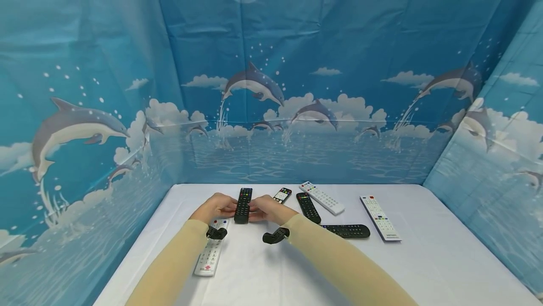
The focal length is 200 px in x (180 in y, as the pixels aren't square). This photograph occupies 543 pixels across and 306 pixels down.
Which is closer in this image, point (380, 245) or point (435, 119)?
point (380, 245)

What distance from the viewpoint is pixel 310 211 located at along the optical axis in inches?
26.29

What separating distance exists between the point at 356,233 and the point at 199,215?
45.0 cm

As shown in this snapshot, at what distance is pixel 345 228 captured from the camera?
1.985 feet

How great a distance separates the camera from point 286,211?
524 millimetres

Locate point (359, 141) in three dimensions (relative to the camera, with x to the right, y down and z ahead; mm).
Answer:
(327, -43, 695)

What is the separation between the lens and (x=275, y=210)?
21.47 inches

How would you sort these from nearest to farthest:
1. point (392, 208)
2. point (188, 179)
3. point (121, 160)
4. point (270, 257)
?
point (121, 160)
point (270, 257)
point (392, 208)
point (188, 179)

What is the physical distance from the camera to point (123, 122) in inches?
18.92

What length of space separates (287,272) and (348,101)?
56.5 centimetres

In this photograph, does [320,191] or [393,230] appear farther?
[320,191]

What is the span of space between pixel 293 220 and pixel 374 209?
0.336 metres

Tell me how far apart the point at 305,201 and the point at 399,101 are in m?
0.460

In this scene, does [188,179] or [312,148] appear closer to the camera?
[312,148]

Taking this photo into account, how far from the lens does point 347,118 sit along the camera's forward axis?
0.649 m

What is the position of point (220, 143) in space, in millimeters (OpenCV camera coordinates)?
(-154, -34, 709)

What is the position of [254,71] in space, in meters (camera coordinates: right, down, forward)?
(-0.029, -0.261, 0.583)

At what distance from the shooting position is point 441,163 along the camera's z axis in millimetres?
695

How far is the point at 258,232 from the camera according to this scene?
2.088 ft

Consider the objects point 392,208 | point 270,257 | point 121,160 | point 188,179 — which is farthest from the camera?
point 188,179

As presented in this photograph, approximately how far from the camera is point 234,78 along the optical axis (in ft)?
1.988

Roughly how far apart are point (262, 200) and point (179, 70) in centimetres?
47.4

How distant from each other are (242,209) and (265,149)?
0.246 meters
